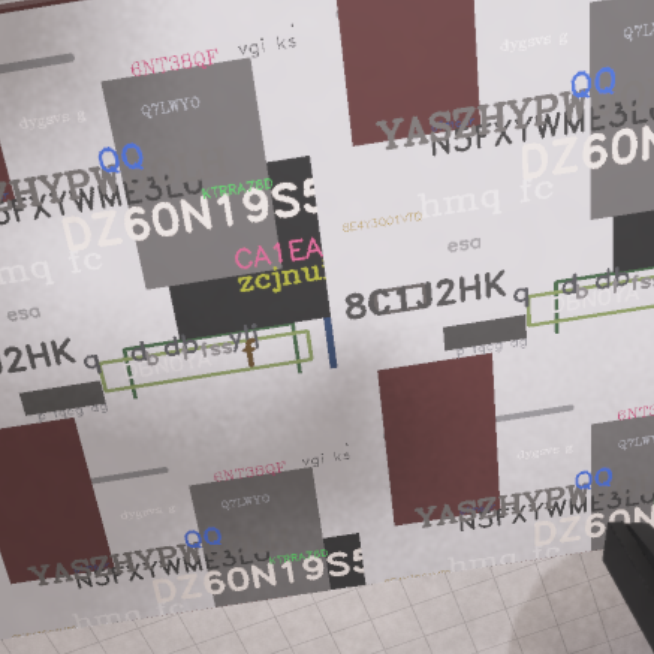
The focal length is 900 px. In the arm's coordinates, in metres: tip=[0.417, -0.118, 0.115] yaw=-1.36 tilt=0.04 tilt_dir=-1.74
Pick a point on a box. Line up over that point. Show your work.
Box: pixel (303, 262)
Where the gripper would land: (244, 264)
Gap right in the image ~ 0.013 m
Gap up in the image ~ -0.001 m
Image right, in the arm's axes = (cos(yaw), sin(yaw)) = (cos(-1.36), sin(-1.36)) = (0.209, -0.978)
Image up, in the arm's axes = (-sin(yaw), cos(yaw)) = (0.978, 0.209)
Move = gap right * image right + gap up * image up = 0.013 * (0.209, -0.978) + (-0.001) * (0.978, 0.209) = (0.002, -0.013) m
New position = tip + move = (0.417, -0.118) + (0.002, -0.013) = (0.419, -0.131) m
Length of the move = sqrt(0.002**2 + (-0.013)**2) = 0.013 m
Lined up already (within 0.02 m)? 0.013 < 0.02, so yes
